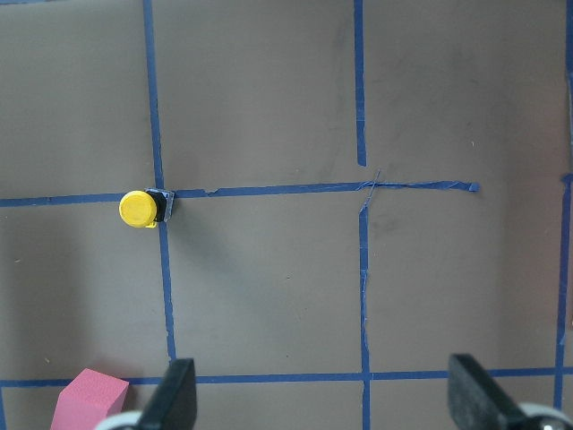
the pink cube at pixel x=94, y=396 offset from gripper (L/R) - 24.3 centimeters left
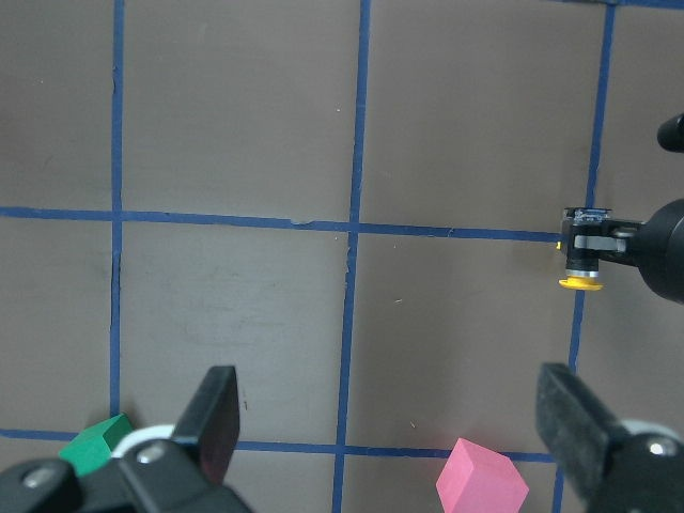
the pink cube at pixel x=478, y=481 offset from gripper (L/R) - 10.3 centimeters right
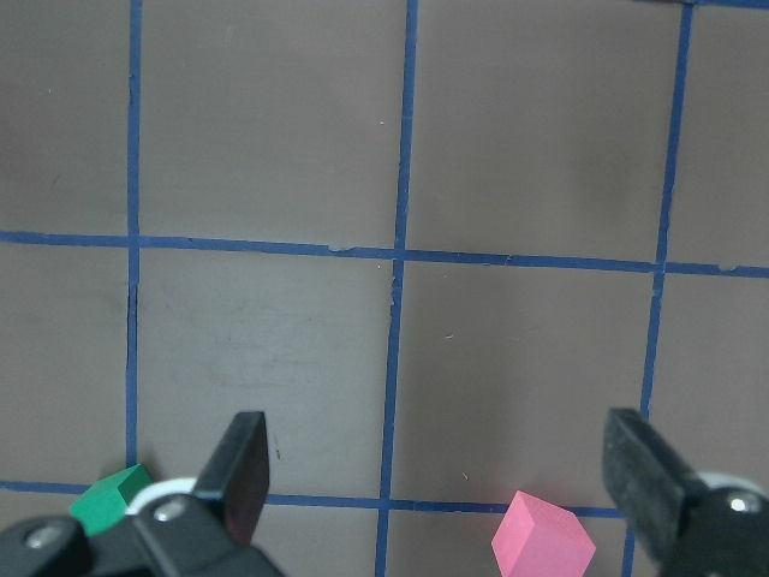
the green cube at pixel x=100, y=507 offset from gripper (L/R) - 26.4 centimeters left
